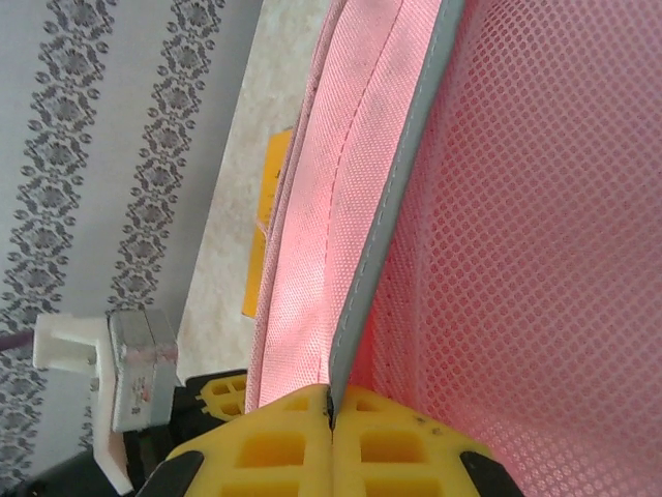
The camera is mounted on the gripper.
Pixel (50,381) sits 24.9 in from the camera.
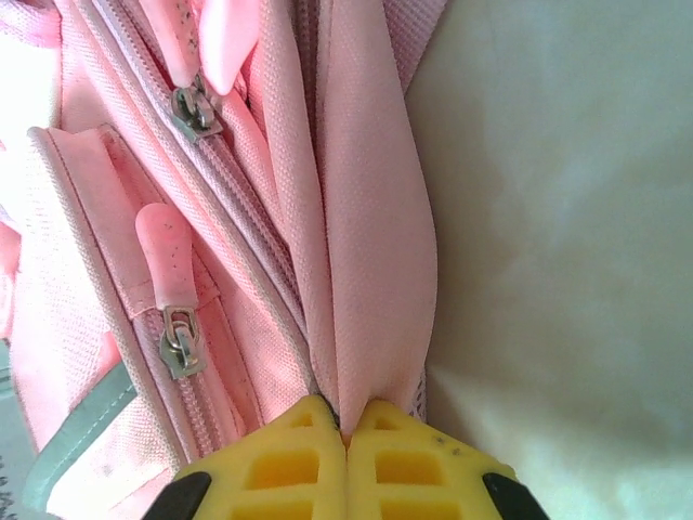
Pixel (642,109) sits 2.5 in from the camera.
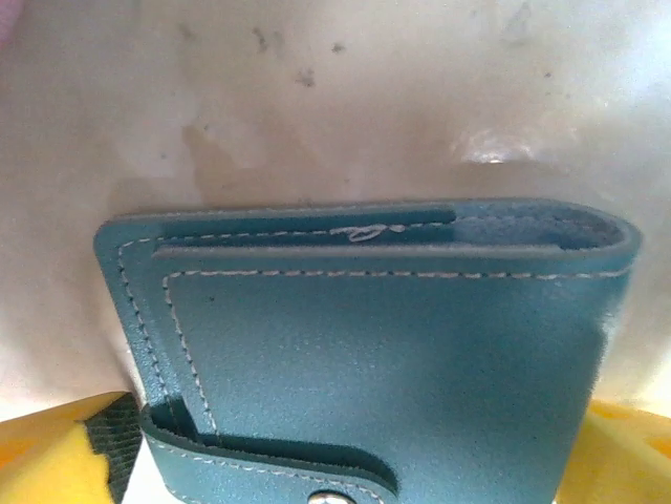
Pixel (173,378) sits 2.9 in from the camera.
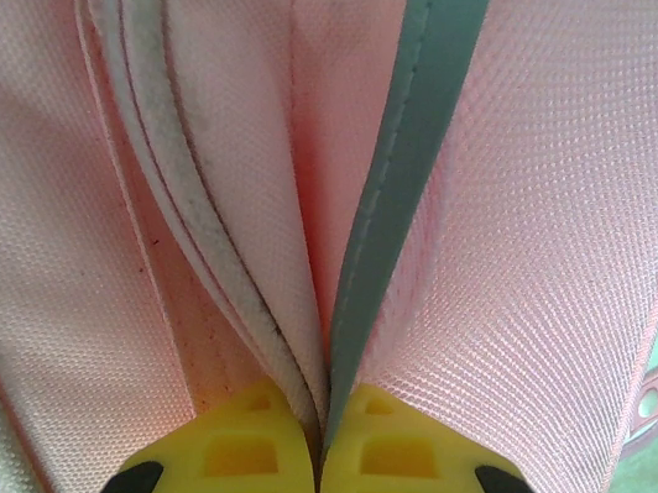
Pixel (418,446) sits 2.8 in from the camera.
